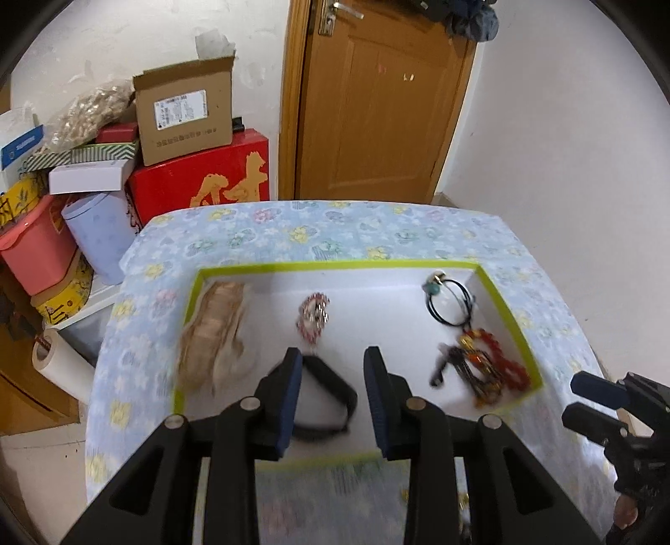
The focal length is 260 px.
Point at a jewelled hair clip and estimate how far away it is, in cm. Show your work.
Location: (312, 315)
Edges: (298, 310), (326, 323)
Size in pixels = √((326 - 298)² + (323 - 310)²) = 31 px
Real size ≈ 2.6 cm
Distance = focal length × real size / size in pixels = 260 × 2.6 / 31 = 21.8 cm
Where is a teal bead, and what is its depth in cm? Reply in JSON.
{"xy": [432, 288], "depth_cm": 24.3}
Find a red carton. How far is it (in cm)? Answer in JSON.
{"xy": [201, 180], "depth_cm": 57.7}
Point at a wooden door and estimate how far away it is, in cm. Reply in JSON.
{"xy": [377, 105], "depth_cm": 78.2}
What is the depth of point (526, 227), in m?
0.942
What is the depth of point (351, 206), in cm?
34.6
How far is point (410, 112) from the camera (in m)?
0.870
